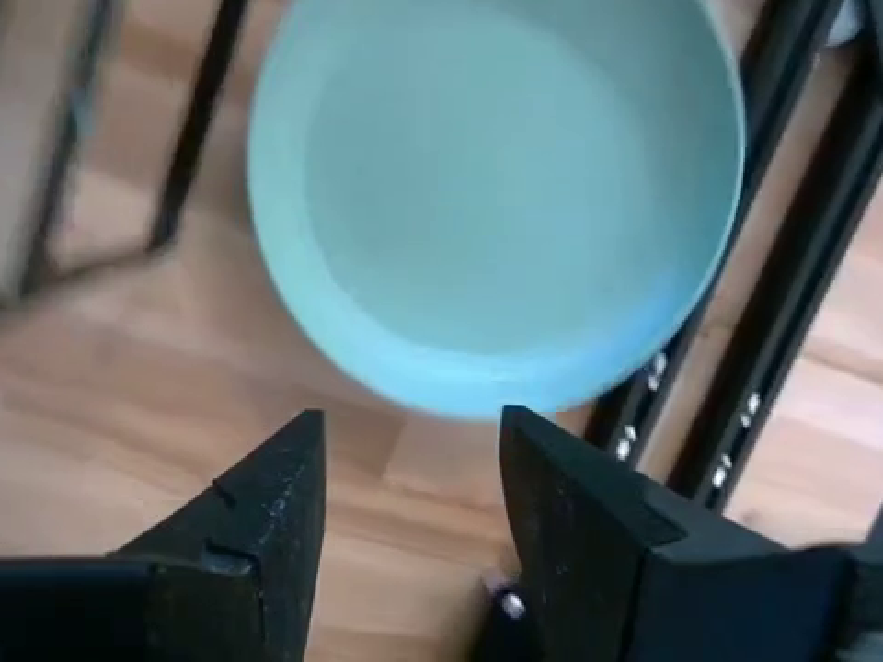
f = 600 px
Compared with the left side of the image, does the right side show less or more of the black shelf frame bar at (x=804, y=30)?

More.

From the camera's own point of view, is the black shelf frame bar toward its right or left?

Right.

